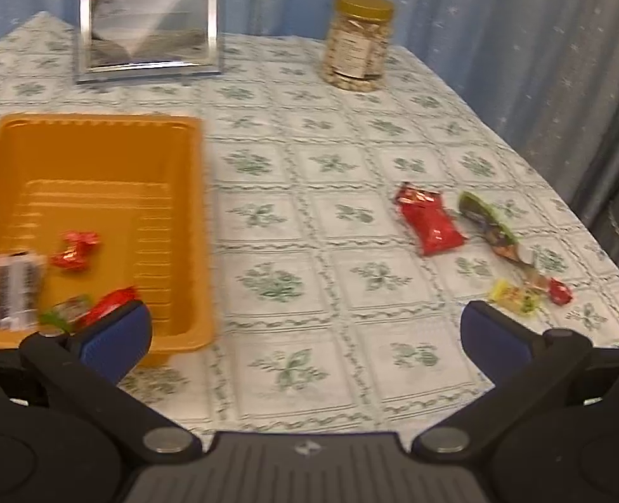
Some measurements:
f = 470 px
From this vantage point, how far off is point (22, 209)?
Looks like 39.9 centimeters.

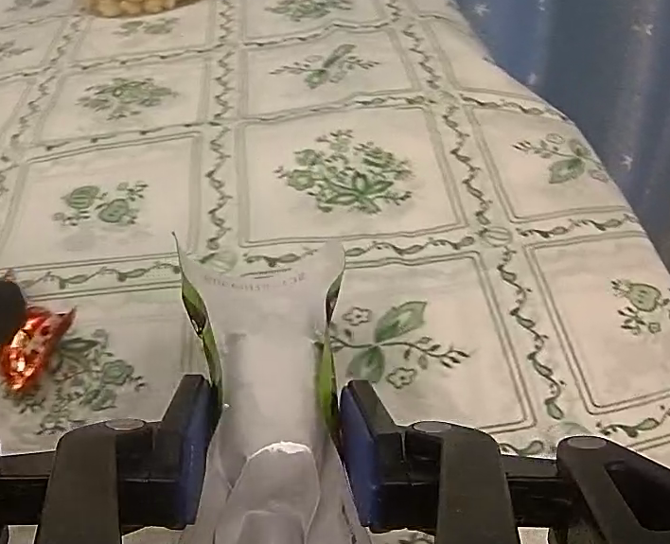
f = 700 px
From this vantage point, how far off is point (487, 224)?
Looks like 26.1 centimeters.

